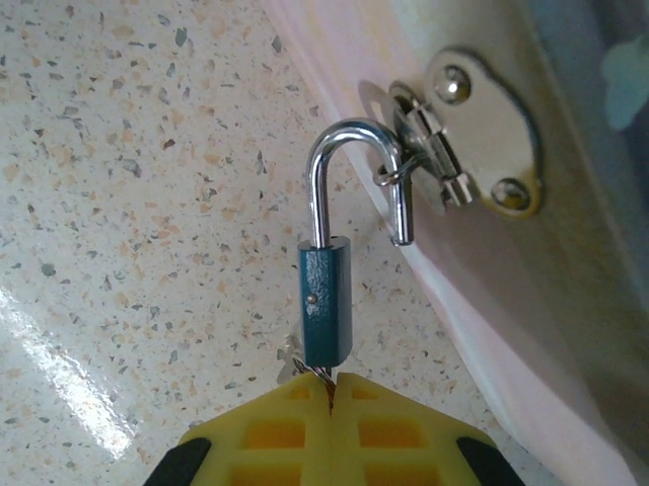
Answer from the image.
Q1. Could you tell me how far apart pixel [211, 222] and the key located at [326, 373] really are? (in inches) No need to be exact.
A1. I'd say 2 inches.

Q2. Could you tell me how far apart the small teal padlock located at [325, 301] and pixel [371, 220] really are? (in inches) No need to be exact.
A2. I'd say 2 inches.

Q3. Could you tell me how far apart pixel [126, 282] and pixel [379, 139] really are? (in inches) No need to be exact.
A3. I'd say 3 inches.

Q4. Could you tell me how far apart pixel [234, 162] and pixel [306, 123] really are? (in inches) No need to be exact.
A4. I'd say 1 inch.

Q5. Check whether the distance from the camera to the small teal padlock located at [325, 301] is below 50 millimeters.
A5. Nope.

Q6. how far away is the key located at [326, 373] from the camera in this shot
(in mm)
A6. Approximately 85 millimeters.

